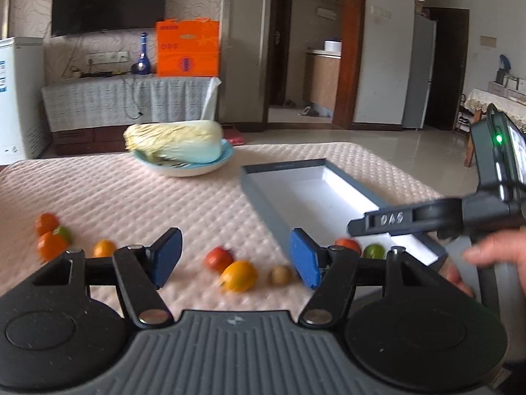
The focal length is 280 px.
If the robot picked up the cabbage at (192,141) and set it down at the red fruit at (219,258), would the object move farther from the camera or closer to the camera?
closer
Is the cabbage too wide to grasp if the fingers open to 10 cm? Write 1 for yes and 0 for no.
0
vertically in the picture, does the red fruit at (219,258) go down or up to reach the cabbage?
up
